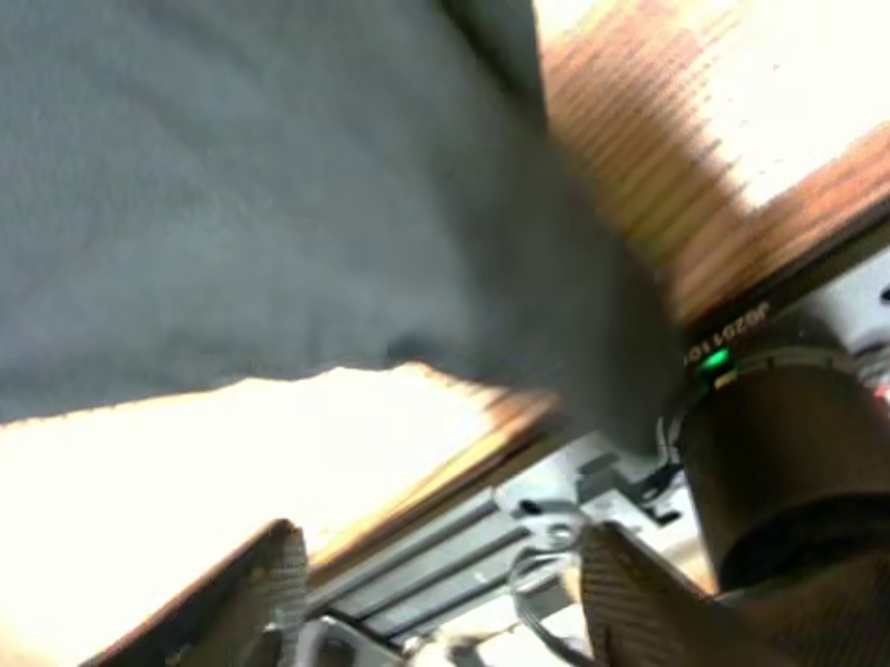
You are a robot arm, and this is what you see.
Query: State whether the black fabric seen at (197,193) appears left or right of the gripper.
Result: left
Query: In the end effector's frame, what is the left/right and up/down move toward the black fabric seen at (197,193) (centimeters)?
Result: left 8.6 cm, up 2.8 cm
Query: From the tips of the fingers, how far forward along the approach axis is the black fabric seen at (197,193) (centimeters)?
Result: 13.9 cm
